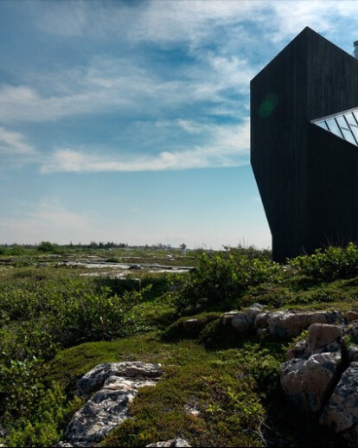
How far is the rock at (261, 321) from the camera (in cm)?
627.7
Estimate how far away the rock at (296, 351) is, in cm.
481.6
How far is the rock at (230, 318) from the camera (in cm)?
673.8
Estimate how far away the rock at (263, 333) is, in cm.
607.0
